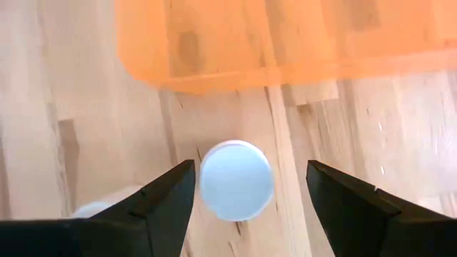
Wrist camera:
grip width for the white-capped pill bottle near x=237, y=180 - 3.6 centimetres
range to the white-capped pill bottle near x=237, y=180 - 11.0 centimetres
